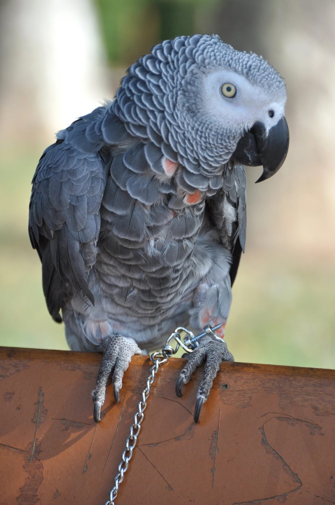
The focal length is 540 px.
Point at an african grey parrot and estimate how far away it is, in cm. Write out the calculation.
Position in the image: (156, 204)
Endpoints: (96, 419), (217, 38)
Apparent size = sqrt((217 - 96)**2 + (419 - 38)**2) = 400 px
True size ~ 23.0 cm
Depth = focal length * true size / apparent size = 540 * 23.0 / 400 = 31.1 cm
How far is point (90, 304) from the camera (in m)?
0.345
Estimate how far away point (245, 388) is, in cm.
26.1
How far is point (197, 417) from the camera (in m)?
0.254
